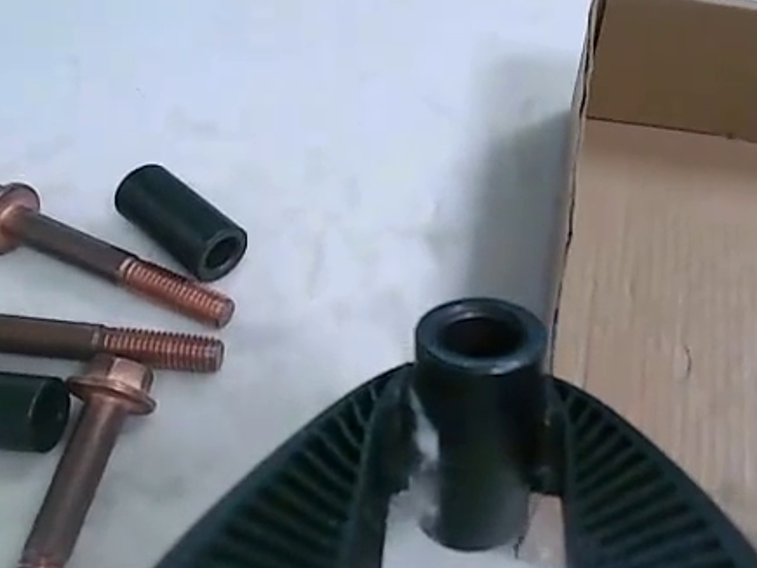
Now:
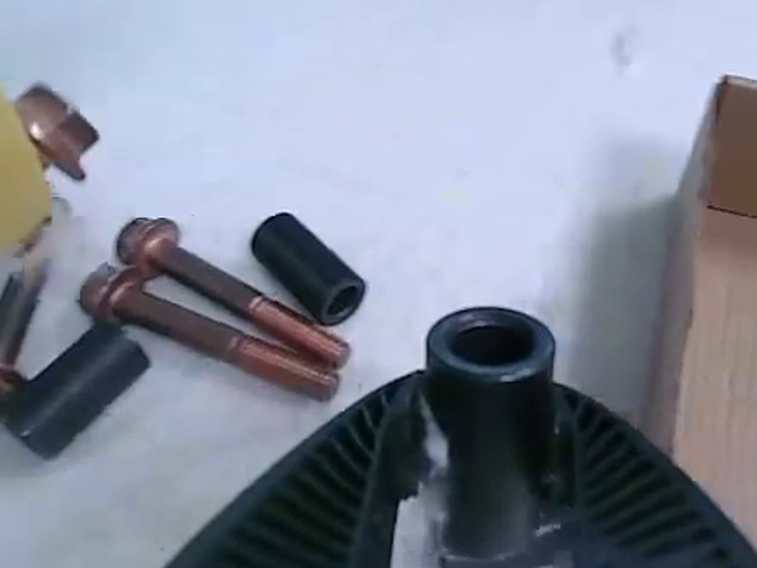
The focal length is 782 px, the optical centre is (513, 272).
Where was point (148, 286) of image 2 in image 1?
[5, 259]
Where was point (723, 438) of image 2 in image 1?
[620, 350]
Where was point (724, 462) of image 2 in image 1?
[622, 374]
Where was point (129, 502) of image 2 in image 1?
[8, 482]
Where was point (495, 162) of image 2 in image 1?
[377, 93]
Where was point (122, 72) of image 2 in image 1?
out of view
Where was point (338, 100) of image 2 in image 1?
[204, 41]
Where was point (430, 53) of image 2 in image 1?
out of view
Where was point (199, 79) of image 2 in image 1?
[51, 32]
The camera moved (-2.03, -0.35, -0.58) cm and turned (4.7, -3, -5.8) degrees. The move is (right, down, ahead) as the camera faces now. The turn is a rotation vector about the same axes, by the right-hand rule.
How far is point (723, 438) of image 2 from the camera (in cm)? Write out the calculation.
In image 1: (620, 350)
Lens distortion: small
Corrected for the turn = (620, 350) rotated by (-4.7, 3, 5.8) degrees = (652, 429)
Disparity in x = 652 - 723 = -71 px
Pixels from centre = 652 - 513 = 139 px
Depth = (focal length · move right - pixels from centre · move ahead) / disparity = (782 · (-2.03) - 139 · (-0.58)) / (-71) = (-1587.46 - (-80.62)) / (-71) = -1506.84 / (-71) = 21.2 cm
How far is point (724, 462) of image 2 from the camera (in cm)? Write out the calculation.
In image 1: (622, 374)
Lens distortion: small
Corrected for the turn = (622, 374) rotated by (-4.7, 3, 5.8) degrees = (652, 454)
Disparity in x = 652 - 724 = -72 px
Pixels from centre = 652 - 513 = 139 px
Depth = (focal length · move right - pixels from centre · move ahead) / disparity = (782 · (-2.03) - 139 · (-0.58)) / (-72) = (-1587.46 - (-80.62)) / (-72) = -1506.84 / (-72) = 20.9 cm
